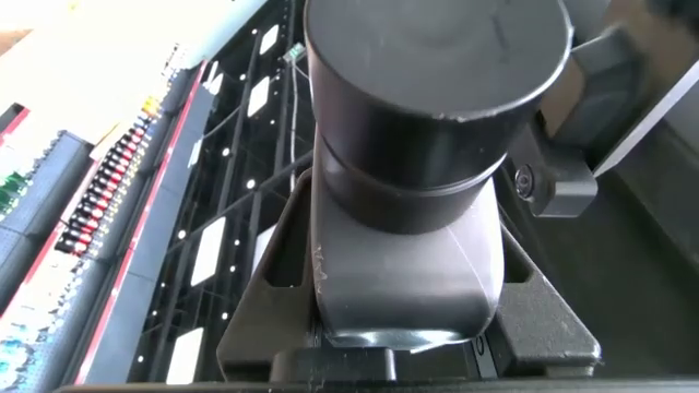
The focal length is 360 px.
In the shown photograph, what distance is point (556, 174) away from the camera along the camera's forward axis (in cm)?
17.4

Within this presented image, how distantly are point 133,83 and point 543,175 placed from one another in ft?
2.922

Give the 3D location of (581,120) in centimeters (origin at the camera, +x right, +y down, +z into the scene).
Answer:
(11.5, -3.7, 17.4)

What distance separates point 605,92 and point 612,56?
0.058ft

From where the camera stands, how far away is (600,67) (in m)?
0.163

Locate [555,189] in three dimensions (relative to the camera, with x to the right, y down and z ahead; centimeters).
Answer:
(9.9, -0.3, 16.9)

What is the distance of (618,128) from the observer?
17.0 centimetres

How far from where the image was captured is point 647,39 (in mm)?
158

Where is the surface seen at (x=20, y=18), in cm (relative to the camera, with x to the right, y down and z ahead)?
(-55.6, -30.2, 60.2)

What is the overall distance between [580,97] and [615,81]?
1.5cm

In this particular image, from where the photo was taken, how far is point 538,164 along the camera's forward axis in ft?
0.595

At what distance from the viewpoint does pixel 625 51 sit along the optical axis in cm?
16.4

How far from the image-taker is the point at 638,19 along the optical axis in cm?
16.2

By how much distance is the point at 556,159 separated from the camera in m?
0.179

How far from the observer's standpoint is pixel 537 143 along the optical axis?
185 mm
